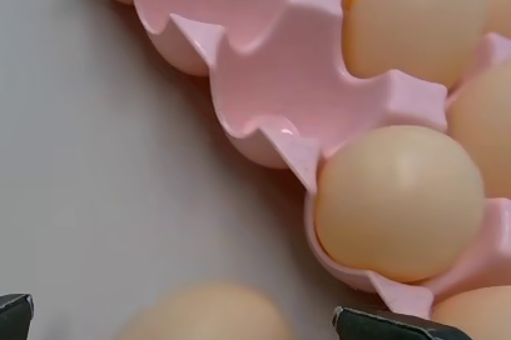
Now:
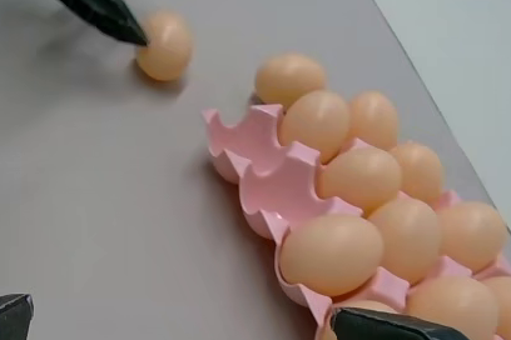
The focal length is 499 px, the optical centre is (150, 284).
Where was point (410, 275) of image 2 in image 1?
[443, 76]
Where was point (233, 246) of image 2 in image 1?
[146, 101]
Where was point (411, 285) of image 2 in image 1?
[446, 94]
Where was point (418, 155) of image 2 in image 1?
out of view
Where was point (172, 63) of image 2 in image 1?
out of view
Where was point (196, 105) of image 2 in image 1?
out of view
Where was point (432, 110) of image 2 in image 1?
out of view
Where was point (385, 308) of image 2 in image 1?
[419, 135]
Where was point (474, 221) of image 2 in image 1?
out of view
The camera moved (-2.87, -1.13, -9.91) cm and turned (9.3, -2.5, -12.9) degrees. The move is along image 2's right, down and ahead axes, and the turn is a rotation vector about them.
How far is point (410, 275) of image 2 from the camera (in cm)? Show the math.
Match in image 1: (443, 76)
Lens distortion: small
With the camera's turn undone = (443, 76) rotated by (-9.3, 2.5, 12.9) degrees = (490, 231)
Parallax in x = 490 - 410 = 80 px
Pixels from centre = 490 - 150 = 340 px
Depth = (focal length * move right - pixels from centre * move ahead) / parallax = (499 * (-2.87) - 340 * (-9.91)) / 80 = (-1432.13 - (-3369.4)) / 80 = 1937.27 / 80 = 24.2 cm
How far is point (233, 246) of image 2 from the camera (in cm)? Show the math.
Match in image 1: (146, 101)
Lens distortion: small
With the camera's turn undone = (146, 101) rotated by (-9.3, 2.5, 12.9) degrees = (198, 193)
Parallax in y = 193 - 246 = -53 px
Pixels from centre = 193 - 284 = -91 px
Depth = (focal length * move down - pixels from centre * move ahead) / parallax = (499 * (-1.13) - (-91) * (-9.91)) / (-53) = (-563.87 - 901.81) / (-53) = -1465.68 / (-53) = 27.7 cm
